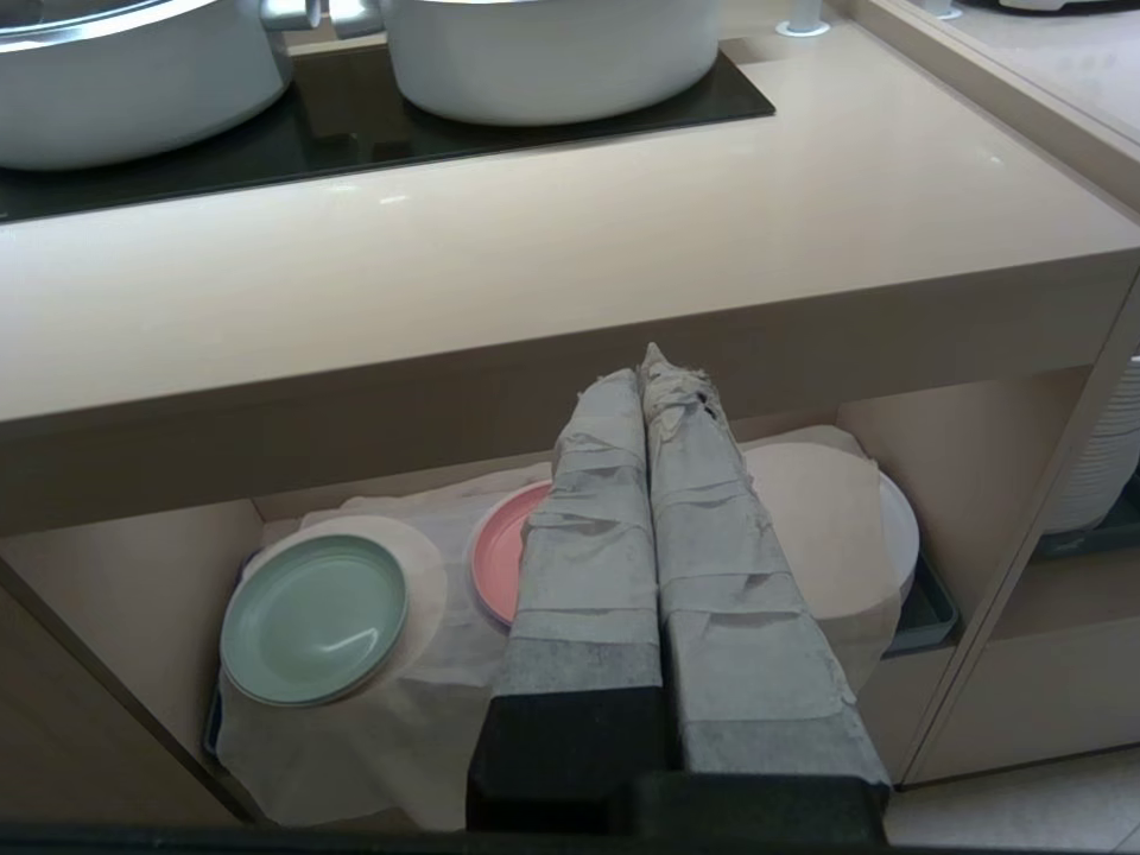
Estimate the camera's range to the mint green plate at (x=315, y=619). I need it in cm. Roughly is fine.
78
Teleop here, how wide is the mint green plate at (x=315, y=619) so I can set the jaws, in cm? Roughly is fine.
19
Estimate how far from the lens the pink plate at (x=499, y=532) is. I need it in cm. Roughly is fine.
84
